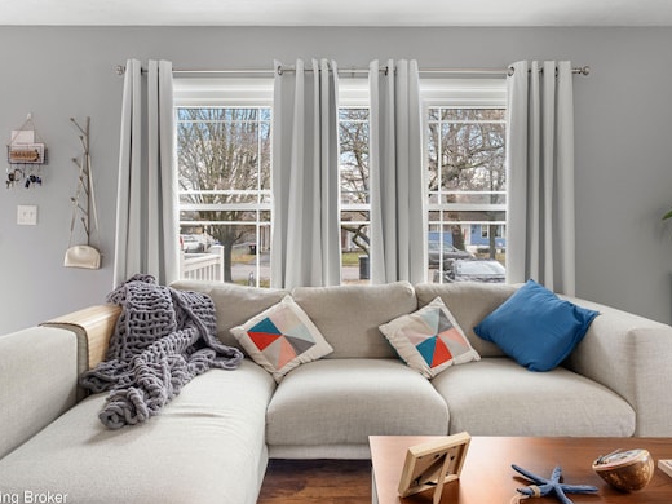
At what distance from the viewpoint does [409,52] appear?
2777mm

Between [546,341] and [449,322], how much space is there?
0.45 metres

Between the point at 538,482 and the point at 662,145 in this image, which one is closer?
the point at 538,482

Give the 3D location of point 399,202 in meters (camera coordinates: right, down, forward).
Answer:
(0.39, -0.30, 2.67)

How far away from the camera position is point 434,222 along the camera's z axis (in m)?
2.89

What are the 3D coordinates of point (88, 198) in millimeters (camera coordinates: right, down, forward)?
(-1560, -339, 2786)

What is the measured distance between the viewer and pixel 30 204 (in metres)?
2.79

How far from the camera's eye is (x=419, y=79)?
2.75 m

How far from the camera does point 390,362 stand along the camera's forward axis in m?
2.24

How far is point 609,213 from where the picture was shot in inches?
111

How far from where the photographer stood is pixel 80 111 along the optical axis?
2.78m

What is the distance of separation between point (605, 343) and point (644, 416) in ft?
1.01

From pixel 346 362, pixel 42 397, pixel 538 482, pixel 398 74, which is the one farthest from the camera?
pixel 398 74

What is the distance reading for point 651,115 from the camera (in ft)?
9.19

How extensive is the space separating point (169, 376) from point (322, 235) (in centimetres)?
127

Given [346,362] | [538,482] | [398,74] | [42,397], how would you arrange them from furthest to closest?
[398,74]
[346,362]
[42,397]
[538,482]

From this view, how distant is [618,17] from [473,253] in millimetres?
1673

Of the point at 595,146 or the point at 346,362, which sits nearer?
the point at 346,362

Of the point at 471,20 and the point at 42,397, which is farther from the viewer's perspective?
the point at 471,20

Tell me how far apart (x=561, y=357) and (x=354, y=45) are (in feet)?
7.01

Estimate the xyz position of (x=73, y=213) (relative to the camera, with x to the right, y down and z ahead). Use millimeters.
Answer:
(-1662, -242, 2794)

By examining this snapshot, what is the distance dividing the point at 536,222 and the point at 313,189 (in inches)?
54.2

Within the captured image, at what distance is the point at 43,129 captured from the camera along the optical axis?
2.78 meters
